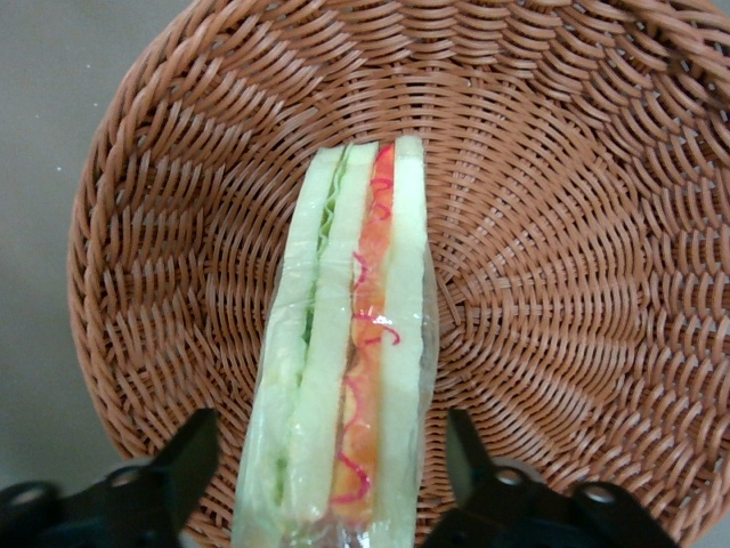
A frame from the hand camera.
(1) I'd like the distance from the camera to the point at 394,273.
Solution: Around 14.8 centimeters.
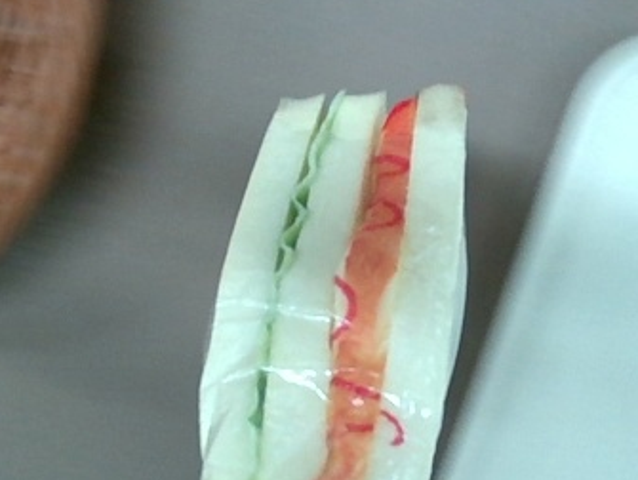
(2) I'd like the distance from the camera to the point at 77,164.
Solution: Around 31.8 centimeters.
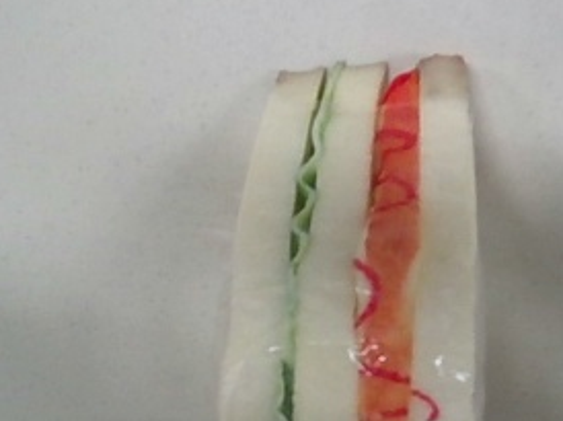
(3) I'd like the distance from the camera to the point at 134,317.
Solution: Around 22.3 centimeters.
